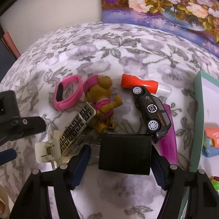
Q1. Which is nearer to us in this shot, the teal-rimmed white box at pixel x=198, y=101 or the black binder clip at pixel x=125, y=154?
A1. the black binder clip

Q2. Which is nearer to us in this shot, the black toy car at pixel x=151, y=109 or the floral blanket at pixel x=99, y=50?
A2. the black toy car

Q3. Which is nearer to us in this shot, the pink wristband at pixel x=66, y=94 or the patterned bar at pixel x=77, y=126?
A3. the patterned bar

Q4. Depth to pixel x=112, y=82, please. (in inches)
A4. 6.5 inches

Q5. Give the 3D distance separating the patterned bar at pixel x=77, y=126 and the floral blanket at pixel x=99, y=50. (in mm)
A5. 191 millimetres

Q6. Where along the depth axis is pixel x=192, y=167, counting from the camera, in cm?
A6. 7.7 centimetres

